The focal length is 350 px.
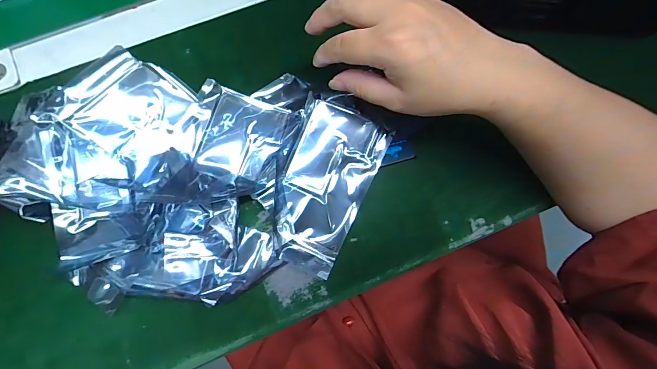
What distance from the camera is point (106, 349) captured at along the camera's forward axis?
28.3 centimetres

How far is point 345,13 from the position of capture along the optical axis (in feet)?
0.742

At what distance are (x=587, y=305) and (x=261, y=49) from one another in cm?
36.2

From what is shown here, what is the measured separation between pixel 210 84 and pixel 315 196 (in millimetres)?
131

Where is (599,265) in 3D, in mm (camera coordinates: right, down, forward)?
(214, 64, 275)

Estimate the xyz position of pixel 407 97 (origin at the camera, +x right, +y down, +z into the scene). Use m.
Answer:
(0.051, -0.057, 0.227)

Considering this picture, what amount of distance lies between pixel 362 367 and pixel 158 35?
357 millimetres

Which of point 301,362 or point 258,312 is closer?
point 258,312

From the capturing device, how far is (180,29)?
1.131ft

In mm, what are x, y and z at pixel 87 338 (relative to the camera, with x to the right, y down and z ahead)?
(-197, 126, 285)

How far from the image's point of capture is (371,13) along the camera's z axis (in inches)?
8.51

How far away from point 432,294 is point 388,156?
0.132 meters

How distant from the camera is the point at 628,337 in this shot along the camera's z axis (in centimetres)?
22.5

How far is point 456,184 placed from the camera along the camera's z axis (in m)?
0.315

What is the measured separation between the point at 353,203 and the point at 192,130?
0.150 meters

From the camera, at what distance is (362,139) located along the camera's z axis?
304 millimetres

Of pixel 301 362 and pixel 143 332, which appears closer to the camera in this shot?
pixel 143 332

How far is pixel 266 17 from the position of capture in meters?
0.350

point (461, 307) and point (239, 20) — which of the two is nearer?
point (461, 307)

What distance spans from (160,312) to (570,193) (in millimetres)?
348

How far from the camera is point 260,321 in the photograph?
0.290 meters
